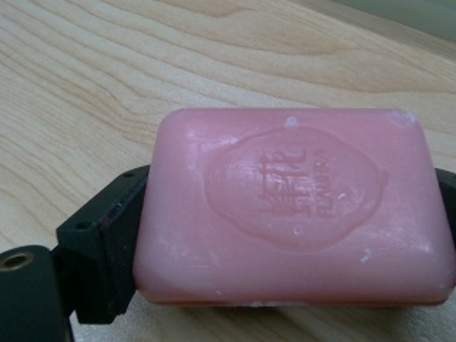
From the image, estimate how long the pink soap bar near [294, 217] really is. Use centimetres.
About 7.0 centimeters, I think.

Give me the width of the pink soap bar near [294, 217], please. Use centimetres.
Approximately 4.5 centimeters.

